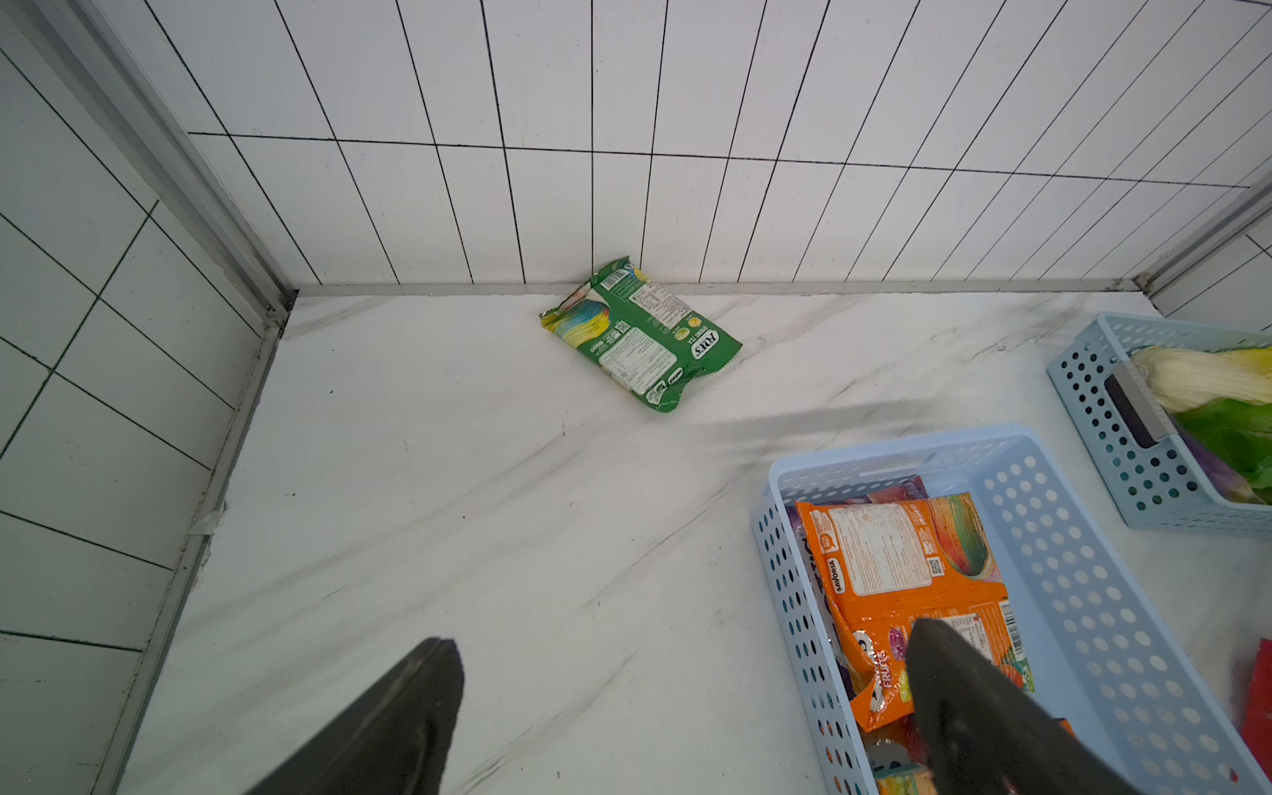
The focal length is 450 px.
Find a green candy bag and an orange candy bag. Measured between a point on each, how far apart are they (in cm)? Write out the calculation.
Green candy bag: pixel (620, 318), depth ~ 46.7 cm
Orange candy bag: pixel (907, 564), depth ~ 32.1 cm
Gap across the image ~ 28.9 cm
Depth gap = 46.7 - 32.1 = 14.6 cm
Distance = sqrt(gap across the image**2 + depth gap**2) = sqrt(28.9**2 + 14.6**2) = 32.4 cm
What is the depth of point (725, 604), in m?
0.359
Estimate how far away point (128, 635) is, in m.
0.297
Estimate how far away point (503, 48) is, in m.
0.343
